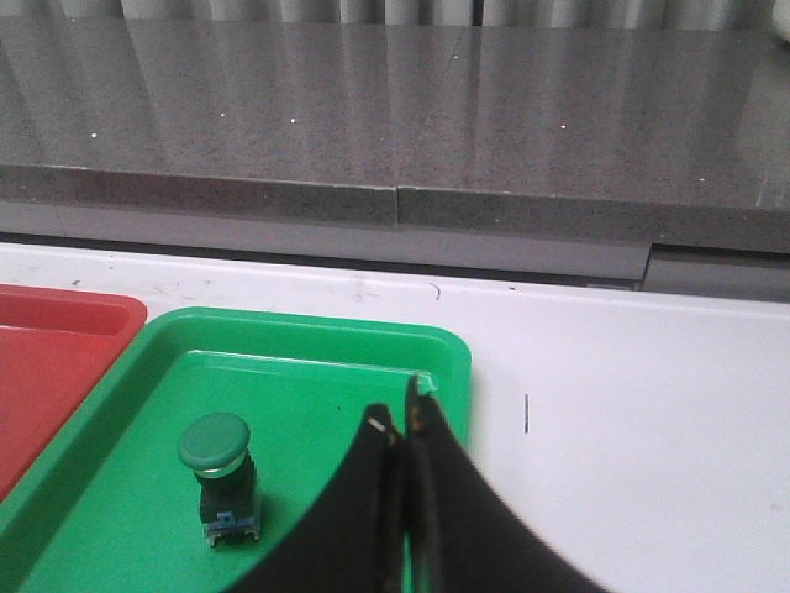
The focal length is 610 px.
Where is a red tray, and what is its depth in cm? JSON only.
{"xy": [62, 336], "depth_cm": 52.4}
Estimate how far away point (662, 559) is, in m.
0.349
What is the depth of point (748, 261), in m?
0.535
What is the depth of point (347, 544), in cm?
7.0
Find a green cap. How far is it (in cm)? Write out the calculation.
Position in the image: (212, 445)
Edges: (199, 474), (229, 413)
Size in the image = √((229 - 199)² + (474 - 413)²) = 68 px
Actual size ≈ 3.6 cm
Depth = focal length · actual size / size in the image = 610 · 3.6 / 68 = 32.3 cm
